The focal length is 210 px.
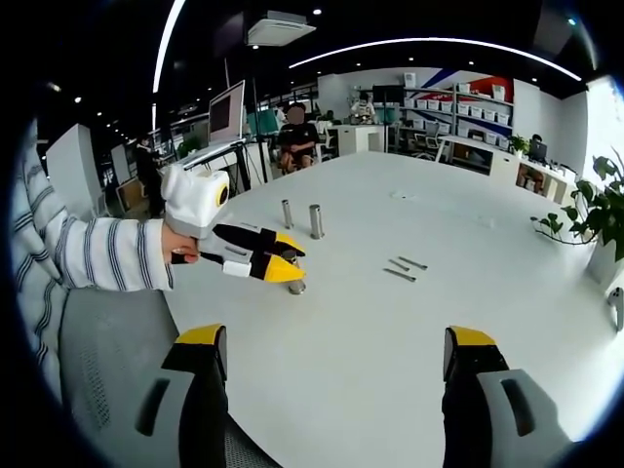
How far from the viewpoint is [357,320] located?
0.24 metres

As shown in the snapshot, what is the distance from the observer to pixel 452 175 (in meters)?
0.72

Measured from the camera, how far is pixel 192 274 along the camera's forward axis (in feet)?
1.08

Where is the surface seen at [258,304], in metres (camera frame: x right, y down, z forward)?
(-0.094, 0.094, 0.272)

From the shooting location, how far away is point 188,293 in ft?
0.95

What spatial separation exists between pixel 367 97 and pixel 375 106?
732mm

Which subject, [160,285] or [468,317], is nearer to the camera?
[160,285]

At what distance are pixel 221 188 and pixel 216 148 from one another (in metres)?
0.55

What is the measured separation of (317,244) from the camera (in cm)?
38.5

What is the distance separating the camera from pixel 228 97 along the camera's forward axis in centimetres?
63.7

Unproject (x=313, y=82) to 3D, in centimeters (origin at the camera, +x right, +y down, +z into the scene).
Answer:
(-37.0, -487.1, 510.2)

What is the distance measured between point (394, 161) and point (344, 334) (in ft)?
2.97

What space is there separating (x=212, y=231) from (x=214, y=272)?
150 mm

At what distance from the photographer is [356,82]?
189.79 inches

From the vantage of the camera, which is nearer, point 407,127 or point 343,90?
point 407,127

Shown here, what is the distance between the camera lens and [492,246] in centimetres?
32.9

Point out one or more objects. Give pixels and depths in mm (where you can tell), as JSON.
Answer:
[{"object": "desktop monitor", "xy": [225, 113], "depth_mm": 676}, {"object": "person seated", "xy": [297, 137]}, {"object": "ceiling AC cassette", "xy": [282, 28]}]

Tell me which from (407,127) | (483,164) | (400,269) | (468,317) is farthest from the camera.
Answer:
(407,127)
